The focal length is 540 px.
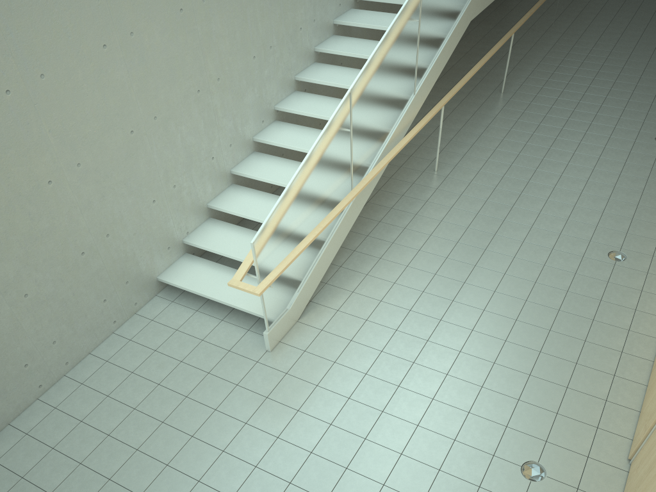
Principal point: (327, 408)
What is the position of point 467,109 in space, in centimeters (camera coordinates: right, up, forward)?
(212, 454, 824)

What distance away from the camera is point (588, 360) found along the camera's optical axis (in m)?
4.88

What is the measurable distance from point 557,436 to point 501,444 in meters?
0.46

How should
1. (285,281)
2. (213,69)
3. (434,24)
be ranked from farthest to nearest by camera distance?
(434,24) → (213,69) → (285,281)

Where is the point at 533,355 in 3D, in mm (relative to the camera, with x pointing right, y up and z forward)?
(1867, 482, 4950)

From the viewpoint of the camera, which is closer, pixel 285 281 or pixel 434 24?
pixel 285 281

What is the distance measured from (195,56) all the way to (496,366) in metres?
4.01

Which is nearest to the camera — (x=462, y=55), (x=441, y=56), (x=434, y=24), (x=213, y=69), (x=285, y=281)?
(x=285, y=281)

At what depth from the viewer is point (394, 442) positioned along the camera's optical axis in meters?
4.41

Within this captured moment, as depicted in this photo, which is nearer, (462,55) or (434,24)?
(434,24)

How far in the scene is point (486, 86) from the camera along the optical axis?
8.73 meters

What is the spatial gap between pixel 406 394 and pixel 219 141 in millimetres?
3429

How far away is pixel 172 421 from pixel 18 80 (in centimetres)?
268

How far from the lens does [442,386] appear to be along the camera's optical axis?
15.6 feet

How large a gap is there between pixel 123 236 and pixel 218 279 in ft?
3.22

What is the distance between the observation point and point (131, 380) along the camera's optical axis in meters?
4.99

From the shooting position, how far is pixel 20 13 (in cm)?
365

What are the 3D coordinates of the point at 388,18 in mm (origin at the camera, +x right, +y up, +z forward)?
(747, 4819, 6713)

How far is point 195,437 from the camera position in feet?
14.9

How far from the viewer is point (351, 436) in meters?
4.47

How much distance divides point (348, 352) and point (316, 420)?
2.77ft

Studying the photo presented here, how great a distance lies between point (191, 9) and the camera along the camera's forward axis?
4.86m

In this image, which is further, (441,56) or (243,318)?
(441,56)
